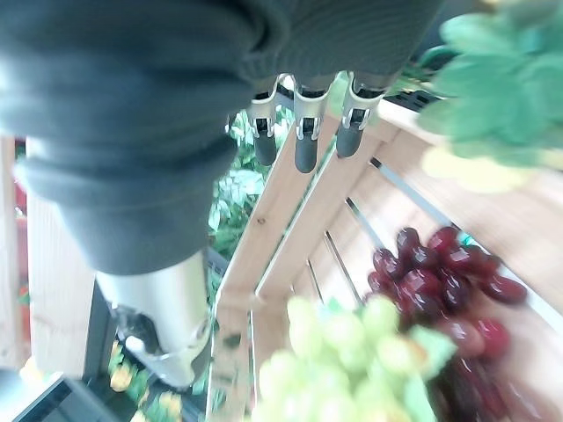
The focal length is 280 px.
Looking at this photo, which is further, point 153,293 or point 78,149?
point 153,293

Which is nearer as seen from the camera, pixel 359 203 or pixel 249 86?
pixel 249 86

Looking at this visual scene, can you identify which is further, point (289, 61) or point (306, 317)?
point (306, 317)

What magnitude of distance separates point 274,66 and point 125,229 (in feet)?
0.163

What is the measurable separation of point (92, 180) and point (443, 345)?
20.0cm

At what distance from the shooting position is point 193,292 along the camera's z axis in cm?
8.1

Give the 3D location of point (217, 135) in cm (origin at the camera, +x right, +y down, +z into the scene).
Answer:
(-1.1, -2.0, 6.1)

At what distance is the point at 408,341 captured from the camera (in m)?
0.166

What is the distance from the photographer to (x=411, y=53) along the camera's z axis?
82 mm

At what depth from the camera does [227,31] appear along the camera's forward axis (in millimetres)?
48

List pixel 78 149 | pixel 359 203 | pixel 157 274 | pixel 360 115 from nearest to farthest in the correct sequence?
pixel 78 149
pixel 157 274
pixel 360 115
pixel 359 203

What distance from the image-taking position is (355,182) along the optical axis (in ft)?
1.221

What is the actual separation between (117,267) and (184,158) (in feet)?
0.105

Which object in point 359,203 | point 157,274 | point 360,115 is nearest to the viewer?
point 157,274

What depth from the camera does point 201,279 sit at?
0.084 metres

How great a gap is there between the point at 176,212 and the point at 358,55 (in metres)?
0.064

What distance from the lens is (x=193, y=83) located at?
48 mm

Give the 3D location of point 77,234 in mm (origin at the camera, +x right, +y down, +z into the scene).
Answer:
(-42, 2, 62)

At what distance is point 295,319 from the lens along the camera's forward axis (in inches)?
7.88

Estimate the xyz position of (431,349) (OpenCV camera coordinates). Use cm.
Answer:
(9.7, 7.4, 16.7)

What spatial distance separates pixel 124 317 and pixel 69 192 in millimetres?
41

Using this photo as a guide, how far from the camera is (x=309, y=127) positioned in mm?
167
